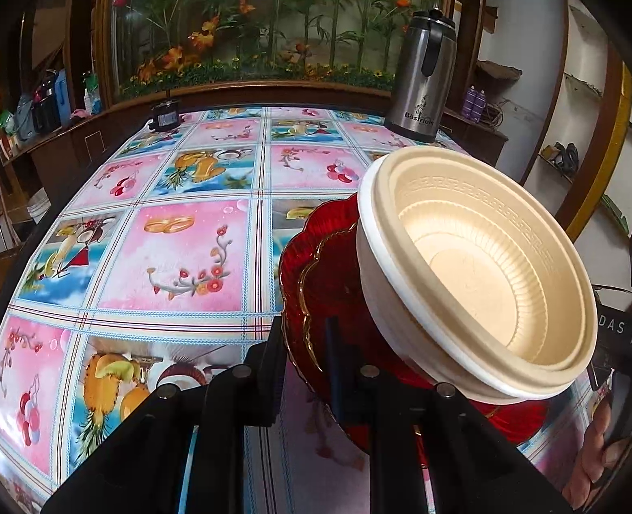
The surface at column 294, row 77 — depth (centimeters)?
Approximately 101.6 centimeters.
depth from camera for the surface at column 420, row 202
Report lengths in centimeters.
Approximately 14.5 centimeters.
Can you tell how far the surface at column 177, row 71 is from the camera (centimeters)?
Approximately 83.4 centimeters.
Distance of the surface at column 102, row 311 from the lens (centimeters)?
Approximately 13.6 centimeters.
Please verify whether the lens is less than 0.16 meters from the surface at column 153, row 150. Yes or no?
No.
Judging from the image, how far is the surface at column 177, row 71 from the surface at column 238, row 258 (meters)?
Approximately 1.276 meters.
